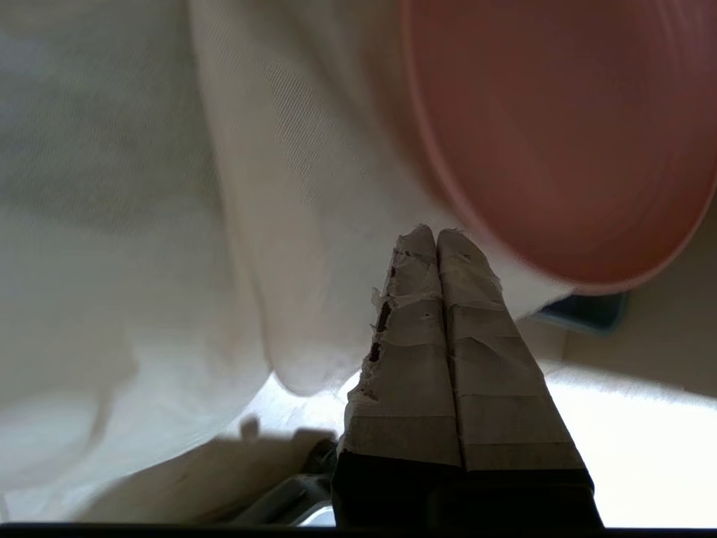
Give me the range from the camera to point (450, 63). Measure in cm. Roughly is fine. 20 cm
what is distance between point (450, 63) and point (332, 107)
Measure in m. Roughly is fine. 0.06 m
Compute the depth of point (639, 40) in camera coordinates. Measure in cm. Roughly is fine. 25 cm
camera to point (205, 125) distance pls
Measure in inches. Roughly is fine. 7 in
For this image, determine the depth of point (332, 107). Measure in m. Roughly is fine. 0.18 m
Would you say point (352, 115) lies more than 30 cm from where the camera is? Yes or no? No
